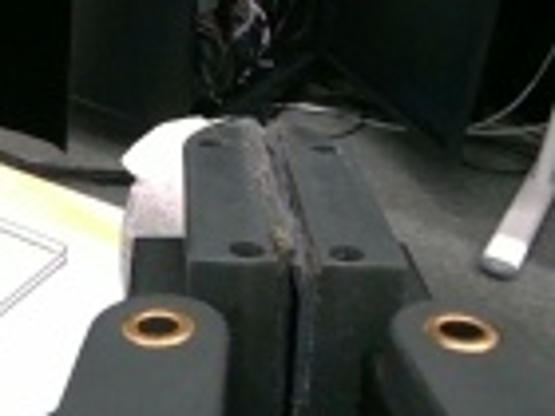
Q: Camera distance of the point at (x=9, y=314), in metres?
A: 0.47 metres.
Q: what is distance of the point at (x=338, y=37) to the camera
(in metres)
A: 2.11 metres.
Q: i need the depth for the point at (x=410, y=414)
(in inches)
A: 3 inches.
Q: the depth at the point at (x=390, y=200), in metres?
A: 1.83 metres.
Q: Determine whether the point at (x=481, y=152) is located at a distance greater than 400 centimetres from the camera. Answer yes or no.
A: No.
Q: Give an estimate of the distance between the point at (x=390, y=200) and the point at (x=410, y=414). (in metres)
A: 1.77 metres.
